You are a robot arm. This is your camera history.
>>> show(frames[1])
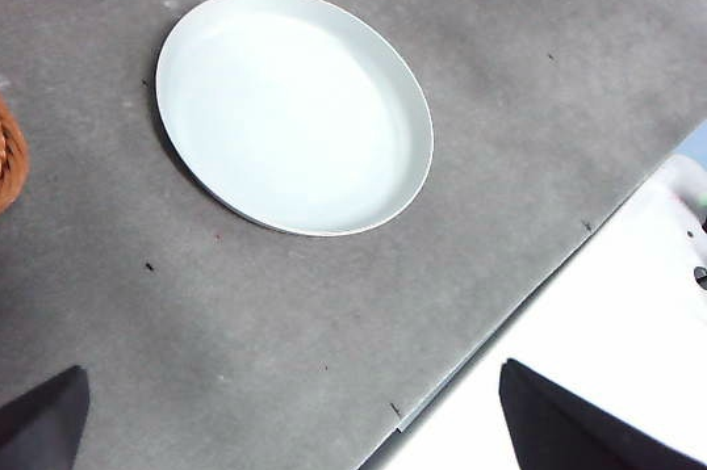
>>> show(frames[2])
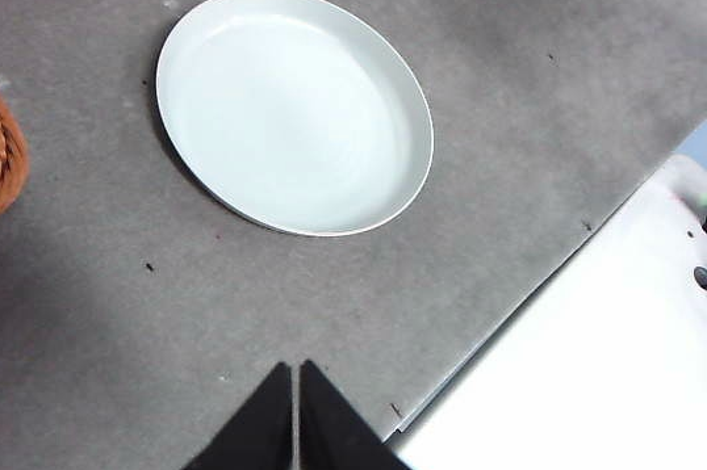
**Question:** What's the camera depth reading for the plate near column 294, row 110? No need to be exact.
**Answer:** 40 cm

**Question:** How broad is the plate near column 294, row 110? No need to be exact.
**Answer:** 19 cm

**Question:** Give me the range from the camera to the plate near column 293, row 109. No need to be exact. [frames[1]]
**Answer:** 40 cm

